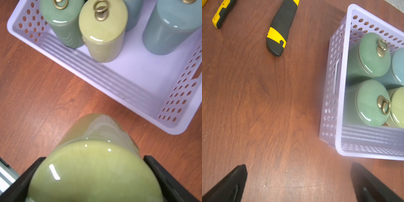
Q: For the next grasp on the lavender perforated basket located at <394, 157>, shift left or shift right?
A: It's right for the lavender perforated basket located at <394, 157>.
Q: how far till the fingertips are even with the lavender perforated basket located at <394, 157>
(in inches)
A: About 3.1 inches.
